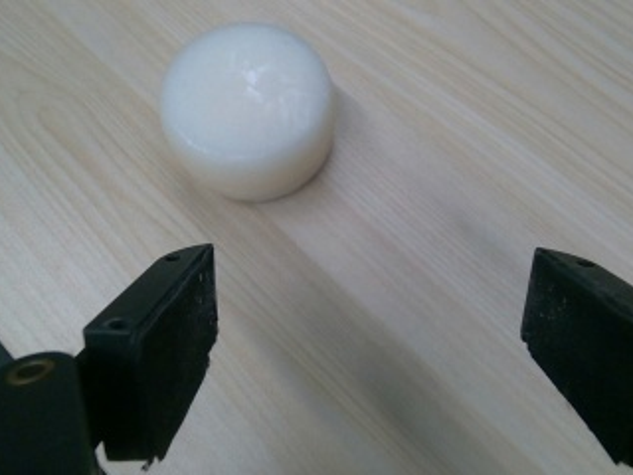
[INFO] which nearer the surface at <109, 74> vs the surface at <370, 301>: the surface at <370, 301>
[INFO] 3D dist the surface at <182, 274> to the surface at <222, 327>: 0.087 m
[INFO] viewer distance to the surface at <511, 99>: 0.193 m
